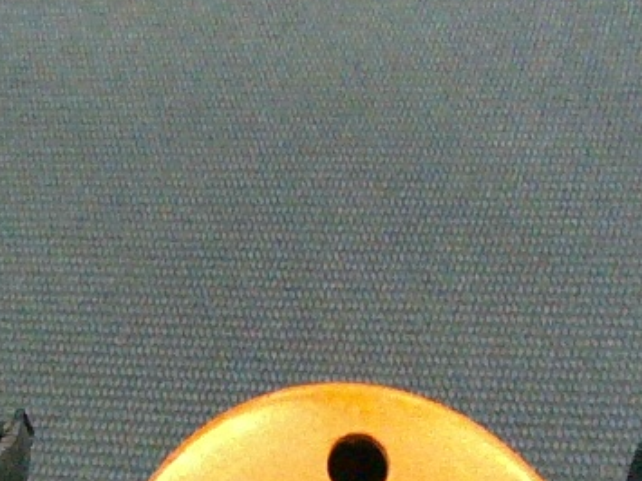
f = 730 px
Depth estimate for the spot at pixel (302,460), please.
Options: 7.3 cm | 14.8 cm
Answer: 7.3 cm
Looking at this photo, would you say the spot at pixel (597,382) is nearer to the camera than the spot at pixel (436,163)?
Options: Yes | No
Answer: Yes
How far is the spot at pixel (597,382) from the spot at pixel (266,221)?
Options: 7.9 cm | 16.5 cm | 73.2 cm | 34.8 cm
Answer: 7.9 cm
Estimate the true distance between the spot at pixel (483,188) and the spot at pixel (85,138).
Options: 10.0 cm | 4.6 cm
Answer: 10.0 cm
Distance of the spot at pixel (266,221) from the lens?
Options: 26.3 cm | 17.2 cm
Answer: 17.2 cm
Range to the spot at pixel (483,188)?
Options: 110.7 cm | 17.9 cm | 32.8 cm | 60.3 cm
Answer: 17.9 cm
How far does the spot at pixel (85,138) lie from the point of view of this shot?
Options: 18.4 cm | 8.9 cm
Answer: 18.4 cm
